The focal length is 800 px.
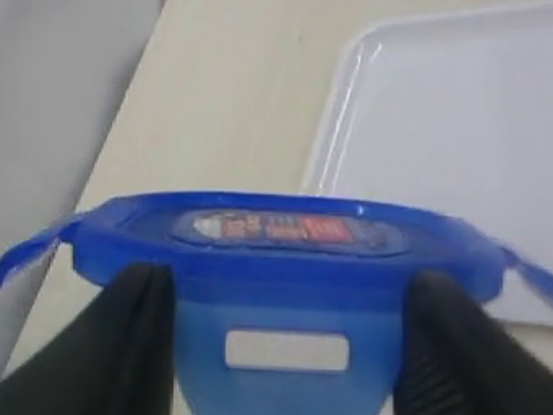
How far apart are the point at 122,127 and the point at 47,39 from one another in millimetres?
96

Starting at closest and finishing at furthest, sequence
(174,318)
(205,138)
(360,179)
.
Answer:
(174,318)
(360,179)
(205,138)

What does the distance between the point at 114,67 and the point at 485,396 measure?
0.595m

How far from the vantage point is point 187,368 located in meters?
0.119

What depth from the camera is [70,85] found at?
0.605 m

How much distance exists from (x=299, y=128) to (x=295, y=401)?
431 mm

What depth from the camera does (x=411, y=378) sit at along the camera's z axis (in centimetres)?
11.2

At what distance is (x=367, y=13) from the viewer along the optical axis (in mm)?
564

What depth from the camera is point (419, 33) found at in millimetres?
521

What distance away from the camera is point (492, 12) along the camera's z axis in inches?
19.23

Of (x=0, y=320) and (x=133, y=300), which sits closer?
(x=133, y=300)

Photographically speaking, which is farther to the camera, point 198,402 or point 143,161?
point 143,161

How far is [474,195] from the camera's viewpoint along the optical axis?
1.435 feet

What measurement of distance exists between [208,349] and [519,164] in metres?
0.346

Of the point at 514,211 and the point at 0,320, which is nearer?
the point at 514,211

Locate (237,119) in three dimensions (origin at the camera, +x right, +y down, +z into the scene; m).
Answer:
(-0.029, -0.065, 0.584)

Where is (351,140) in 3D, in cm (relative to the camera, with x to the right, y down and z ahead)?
(4.8, -4.3, 51.0)

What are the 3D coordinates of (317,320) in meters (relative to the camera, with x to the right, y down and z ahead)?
(0.006, 0.016, 0.118)

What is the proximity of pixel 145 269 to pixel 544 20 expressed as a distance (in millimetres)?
415

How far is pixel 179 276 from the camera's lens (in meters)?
0.120

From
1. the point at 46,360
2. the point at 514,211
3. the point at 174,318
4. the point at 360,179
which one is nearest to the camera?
the point at 46,360

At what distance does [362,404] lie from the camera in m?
0.119

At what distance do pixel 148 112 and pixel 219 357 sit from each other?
1.802ft
